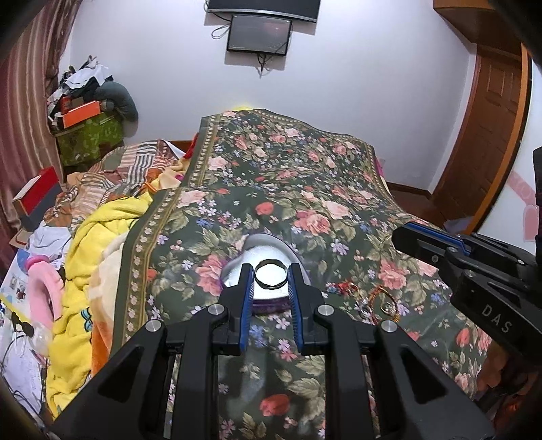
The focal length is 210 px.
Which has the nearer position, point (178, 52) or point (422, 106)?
point (178, 52)

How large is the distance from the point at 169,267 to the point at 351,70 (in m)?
1.629

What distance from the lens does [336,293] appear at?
251 millimetres

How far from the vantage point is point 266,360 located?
16.6 cm

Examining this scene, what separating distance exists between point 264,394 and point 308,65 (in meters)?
1.599

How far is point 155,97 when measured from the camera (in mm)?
1167

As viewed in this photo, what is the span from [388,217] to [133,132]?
5.842 ft

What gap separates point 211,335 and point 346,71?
1.655m

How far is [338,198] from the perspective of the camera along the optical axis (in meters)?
0.414

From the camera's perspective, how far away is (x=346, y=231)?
1.009 feet

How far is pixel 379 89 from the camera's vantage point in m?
1.243

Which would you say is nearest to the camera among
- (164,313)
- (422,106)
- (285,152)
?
(164,313)

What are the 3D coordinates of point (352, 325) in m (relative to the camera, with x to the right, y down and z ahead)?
(0.029, 0.039, 0.064)

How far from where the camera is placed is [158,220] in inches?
11.45

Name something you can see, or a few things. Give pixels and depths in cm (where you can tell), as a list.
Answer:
- heart-shaped purple tin (236, 270)
- yellow blanket (98, 244): 27.8 cm
- orange bracelet (384, 301)
- metal ring (271, 268)
- floral bedspread (305, 202): 35.0 cm
- screen (258, 32)

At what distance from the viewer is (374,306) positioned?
23.9cm

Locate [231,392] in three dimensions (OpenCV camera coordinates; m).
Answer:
(-0.036, 0.155, 0.134)

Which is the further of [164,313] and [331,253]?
[331,253]
